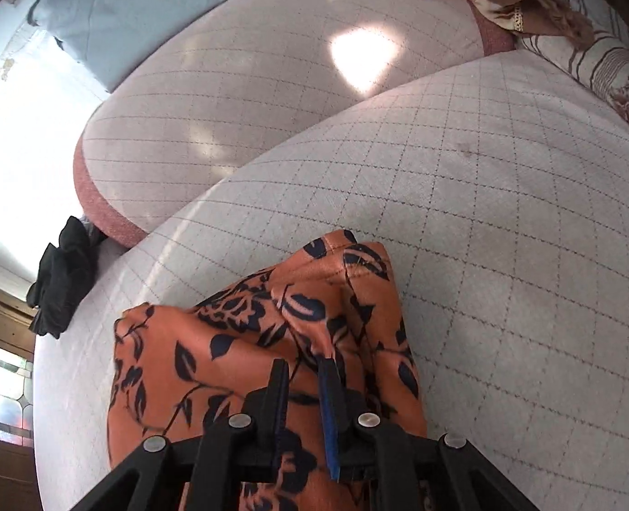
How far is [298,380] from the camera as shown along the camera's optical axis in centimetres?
12.8

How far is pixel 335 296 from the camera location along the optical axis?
0.145 metres

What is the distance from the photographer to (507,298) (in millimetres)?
145

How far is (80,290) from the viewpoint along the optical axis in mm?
376

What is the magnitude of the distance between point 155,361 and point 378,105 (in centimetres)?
34.8

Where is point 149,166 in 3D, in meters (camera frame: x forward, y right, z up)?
(0.346, -0.235, 0.137)

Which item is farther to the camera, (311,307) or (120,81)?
(120,81)

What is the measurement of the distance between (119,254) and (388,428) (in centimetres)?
53.3

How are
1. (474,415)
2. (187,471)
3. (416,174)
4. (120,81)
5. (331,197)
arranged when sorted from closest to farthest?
(187,471), (474,415), (416,174), (331,197), (120,81)

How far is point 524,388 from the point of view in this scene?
11.6 centimetres

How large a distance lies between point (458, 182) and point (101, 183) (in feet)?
1.559

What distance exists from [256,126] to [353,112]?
0.419 feet

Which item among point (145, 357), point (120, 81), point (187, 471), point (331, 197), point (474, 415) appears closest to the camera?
point (187, 471)

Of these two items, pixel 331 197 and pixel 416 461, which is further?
pixel 331 197

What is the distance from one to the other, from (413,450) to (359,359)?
0.221 ft

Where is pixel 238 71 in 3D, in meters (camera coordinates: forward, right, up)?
(0.293, -0.091, 0.237)

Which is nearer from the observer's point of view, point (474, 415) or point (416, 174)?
point (474, 415)

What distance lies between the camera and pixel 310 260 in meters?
0.172

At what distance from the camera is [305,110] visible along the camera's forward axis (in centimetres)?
34.2

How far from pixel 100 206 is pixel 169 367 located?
0.369 meters

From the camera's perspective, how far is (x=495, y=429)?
11.2 cm

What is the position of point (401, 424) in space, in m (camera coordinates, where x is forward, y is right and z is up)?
(0.112, 0.043, -0.078)

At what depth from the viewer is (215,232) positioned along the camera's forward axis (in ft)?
0.988
